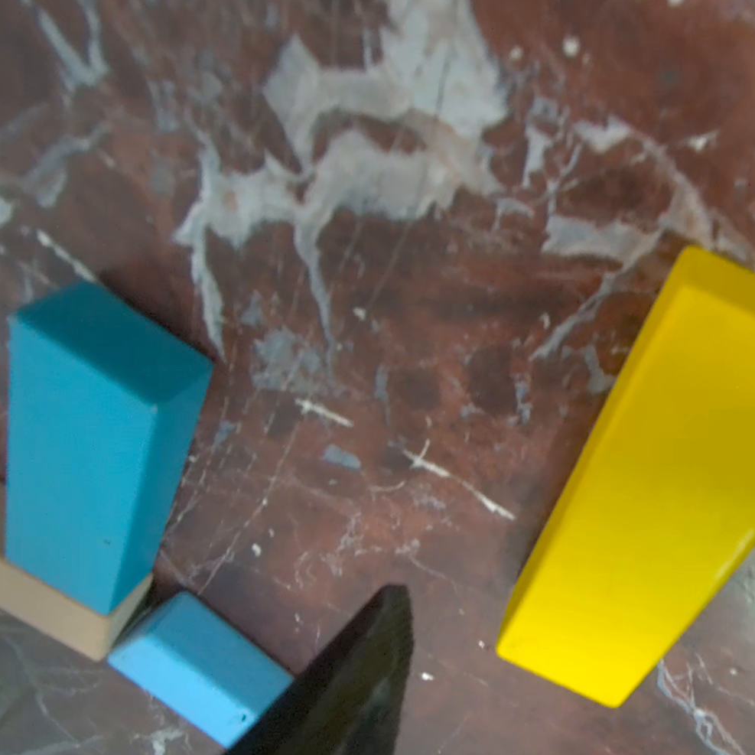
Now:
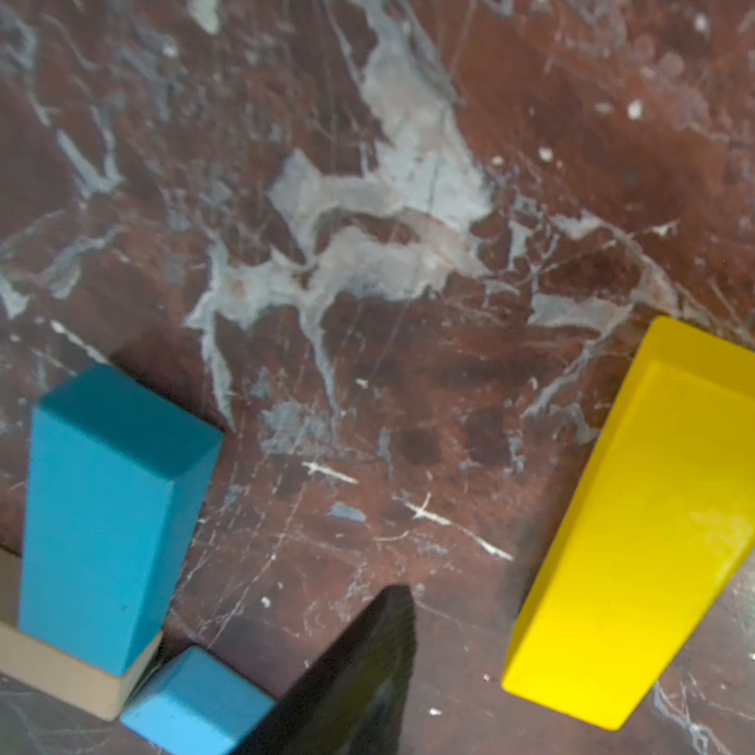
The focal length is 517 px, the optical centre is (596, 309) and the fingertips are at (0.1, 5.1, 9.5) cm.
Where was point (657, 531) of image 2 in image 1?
[674, 492]
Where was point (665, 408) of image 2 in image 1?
[690, 353]
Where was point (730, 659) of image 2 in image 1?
[743, 642]
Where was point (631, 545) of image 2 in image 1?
[641, 510]
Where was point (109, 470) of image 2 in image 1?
[90, 392]
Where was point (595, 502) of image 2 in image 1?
[605, 461]
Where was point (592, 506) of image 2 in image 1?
[601, 465]
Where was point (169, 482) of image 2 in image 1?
[152, 407]
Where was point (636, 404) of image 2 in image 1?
[656, 348]
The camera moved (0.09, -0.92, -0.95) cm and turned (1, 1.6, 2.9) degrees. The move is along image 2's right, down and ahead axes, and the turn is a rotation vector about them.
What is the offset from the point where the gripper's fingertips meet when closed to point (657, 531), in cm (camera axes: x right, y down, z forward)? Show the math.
Same point in image 1: (674, 492)
Lens distortion: small, but non-square pixels can throw off triangulation
Estimated depth ≈ 9.0 cm
Right of the camera ≈ 1.1 cm
Down from the camera ≈ 3.6 cm
Offset = (right, down, depth) - fingertips = (1.1, 3.6, 9.0) - (0.1, 5.1, 9.5) = (1.0, -1.5, -0.5) cm
Is that point where the fingertips would close? maybe
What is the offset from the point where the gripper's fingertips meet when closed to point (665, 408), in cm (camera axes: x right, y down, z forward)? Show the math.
Same point in image 1: (690, 353)
Lens distortion: small
Corrected for the turn = (690, 353) rotated by (-1, -1.6, -2.9) degrees = (678, 357)
Parallax in y = 357 - 408 = -51 px
Pixels from centre = 357 - 309 = 48 px
Depth = (focal length × move down - pixels from centre × move ahead) / parallax = (517 × (-0.92) - 48 × (-0.95)) / (-51) = (-475.64 - (-45.6)) / (-51) = -430.04 / (-51) = 8.4 cm
Right of the camera = (x - centre x) × depth / focal length = (665 - 596) × 8.4 / 517 = 1.1 cm
Down from the camera = (y - centre y) × depth / focal length = (408 - 309) × 8.4 / 517 = 1.6 cm
Offset = (right, down, depth) - fingertips = (1.1, 1.6, 8.4) - (0.1, 5.1, 9.5) = (1.0, -3.5, -1.1) cm
Is that point where the fingertips would close? no
